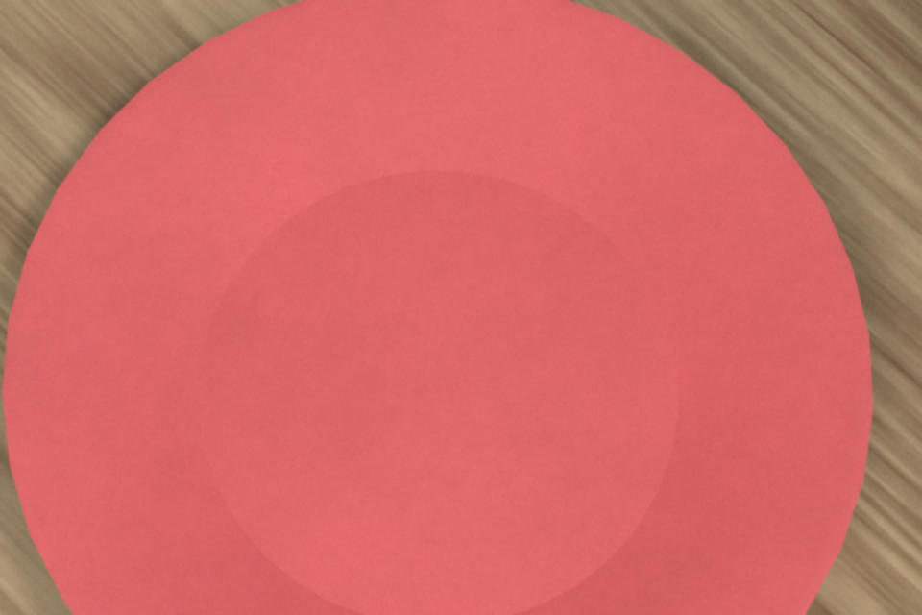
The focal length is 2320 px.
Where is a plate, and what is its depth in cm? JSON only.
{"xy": [437, 332], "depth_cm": 57.6}
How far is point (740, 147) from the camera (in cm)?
57.8
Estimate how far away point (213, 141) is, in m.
0.581
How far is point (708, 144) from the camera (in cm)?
58.1
